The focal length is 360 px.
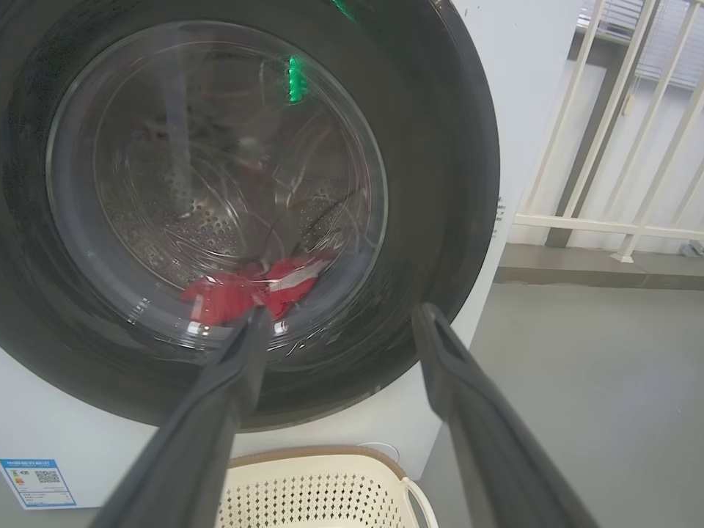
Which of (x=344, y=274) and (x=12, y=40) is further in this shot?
(x=344, y=274)

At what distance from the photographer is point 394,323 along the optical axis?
0.376 m

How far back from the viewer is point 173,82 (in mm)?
308

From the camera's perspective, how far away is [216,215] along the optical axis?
414mm

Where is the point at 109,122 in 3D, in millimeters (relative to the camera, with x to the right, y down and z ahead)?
(-216, -127, 312)

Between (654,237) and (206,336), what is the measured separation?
79.50 inches

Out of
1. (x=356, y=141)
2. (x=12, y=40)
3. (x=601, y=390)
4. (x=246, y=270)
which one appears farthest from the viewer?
(x=601, y=390)

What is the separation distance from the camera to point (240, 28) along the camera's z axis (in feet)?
0.867

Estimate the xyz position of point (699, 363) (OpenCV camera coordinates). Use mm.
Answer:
(1083, 309, 1072)

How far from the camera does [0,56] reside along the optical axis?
0.755ft

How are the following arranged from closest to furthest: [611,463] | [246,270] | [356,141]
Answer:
[356,141]
[246,270]
[611,463]

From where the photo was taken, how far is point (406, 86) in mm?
283

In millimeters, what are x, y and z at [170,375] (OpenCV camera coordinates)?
(-194, 120, 370)

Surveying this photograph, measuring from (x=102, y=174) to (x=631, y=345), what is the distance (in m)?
1.428

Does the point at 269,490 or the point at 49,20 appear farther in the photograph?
the point at 269,490

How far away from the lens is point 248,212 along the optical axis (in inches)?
16.34

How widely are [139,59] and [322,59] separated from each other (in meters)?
0.149

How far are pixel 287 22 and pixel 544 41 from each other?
226 mm

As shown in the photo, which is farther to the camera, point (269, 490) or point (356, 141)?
point (269, 490)

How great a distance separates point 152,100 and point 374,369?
338 mm

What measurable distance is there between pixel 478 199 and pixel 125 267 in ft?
1.240

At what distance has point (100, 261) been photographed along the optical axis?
13.65 inches

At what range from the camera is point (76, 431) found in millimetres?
404
